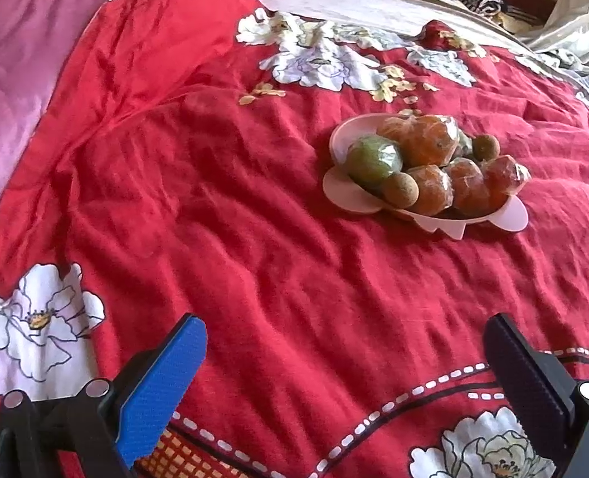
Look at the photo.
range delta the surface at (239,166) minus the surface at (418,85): -3.6 inches
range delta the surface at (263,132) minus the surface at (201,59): -4.3 inches
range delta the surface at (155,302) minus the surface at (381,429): 1.0 inches
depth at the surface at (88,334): 6.2 inches
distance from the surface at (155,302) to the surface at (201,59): 13.0 inches
